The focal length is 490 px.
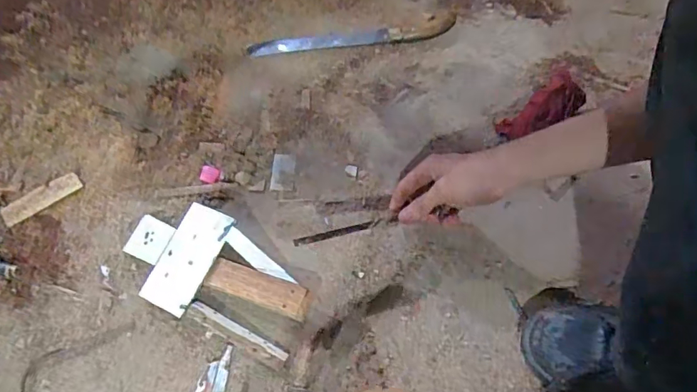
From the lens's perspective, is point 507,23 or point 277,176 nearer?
point 277,176

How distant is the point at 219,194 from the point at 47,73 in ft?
1.093

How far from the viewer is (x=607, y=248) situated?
588 millimetres

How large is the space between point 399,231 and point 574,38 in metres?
0.432

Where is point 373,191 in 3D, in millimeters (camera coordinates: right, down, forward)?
(32, -6, 627)

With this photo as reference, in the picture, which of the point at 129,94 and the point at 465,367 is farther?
the point at 129,94

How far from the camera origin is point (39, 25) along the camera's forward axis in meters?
0.756

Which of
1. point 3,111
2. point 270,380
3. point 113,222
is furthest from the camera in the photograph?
point 3,111

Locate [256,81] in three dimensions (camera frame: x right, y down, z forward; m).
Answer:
(-0.131, -0.164, 0.699)

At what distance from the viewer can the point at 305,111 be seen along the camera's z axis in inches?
27.12

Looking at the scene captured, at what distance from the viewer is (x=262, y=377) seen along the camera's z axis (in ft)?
1.731

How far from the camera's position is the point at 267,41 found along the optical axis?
2.421ft

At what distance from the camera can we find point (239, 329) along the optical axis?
54.2 cm

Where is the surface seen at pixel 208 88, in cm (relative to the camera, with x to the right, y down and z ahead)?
(-19.4, -14.9, 68.2)

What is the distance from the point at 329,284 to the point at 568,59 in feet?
1.594

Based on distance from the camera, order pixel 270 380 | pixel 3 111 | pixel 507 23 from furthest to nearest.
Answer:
pixel 507 23, pixel 3 111, pixel 270 380

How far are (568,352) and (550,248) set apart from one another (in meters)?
0.145

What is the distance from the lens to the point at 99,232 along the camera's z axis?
605 millimetres

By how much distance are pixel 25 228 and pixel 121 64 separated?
0.891 ft

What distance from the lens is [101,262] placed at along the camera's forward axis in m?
0.585

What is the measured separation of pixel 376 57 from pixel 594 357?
48.5 cm

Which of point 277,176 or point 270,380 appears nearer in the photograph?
point 270,380

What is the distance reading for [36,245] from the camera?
0.593 meters
